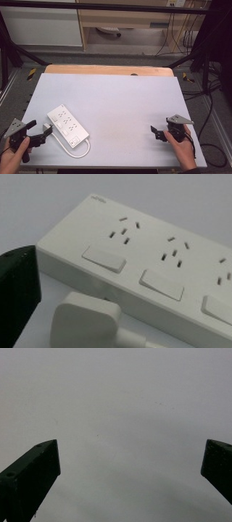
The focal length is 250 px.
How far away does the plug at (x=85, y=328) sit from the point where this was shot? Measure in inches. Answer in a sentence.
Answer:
Its depth is about 5.6 inches.
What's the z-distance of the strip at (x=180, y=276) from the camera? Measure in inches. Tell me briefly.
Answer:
Close to 7.1 inches.
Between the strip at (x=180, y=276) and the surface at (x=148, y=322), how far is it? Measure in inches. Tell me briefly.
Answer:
About 1.6 inches.
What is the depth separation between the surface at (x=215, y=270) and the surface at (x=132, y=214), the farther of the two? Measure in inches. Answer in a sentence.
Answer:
The surface at (x=132, y=214) is 1.1 inches farther back.
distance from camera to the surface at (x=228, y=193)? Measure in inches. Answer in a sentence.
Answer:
I'd estimate 12.9 inches.
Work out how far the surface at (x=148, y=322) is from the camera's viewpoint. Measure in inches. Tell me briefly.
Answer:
Somewhere near 6.9 inches.
